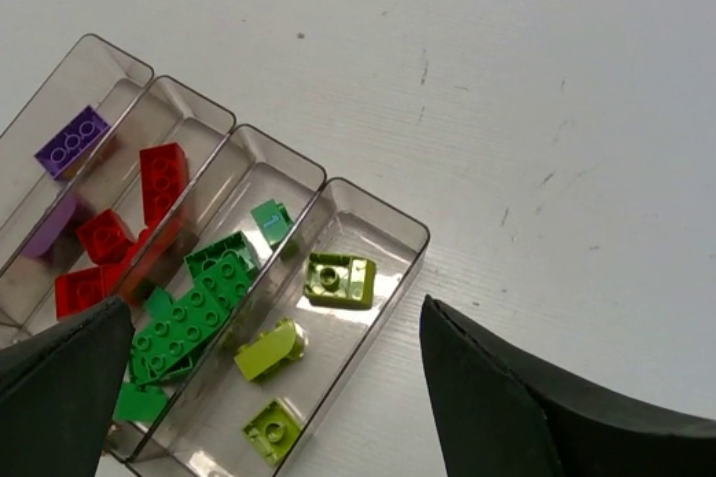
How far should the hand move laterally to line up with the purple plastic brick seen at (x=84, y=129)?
left 17.4 cm
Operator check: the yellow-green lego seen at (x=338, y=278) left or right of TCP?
right
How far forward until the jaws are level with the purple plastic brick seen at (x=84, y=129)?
27.9 cm
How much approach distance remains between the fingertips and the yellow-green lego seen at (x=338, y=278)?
14.3 cm
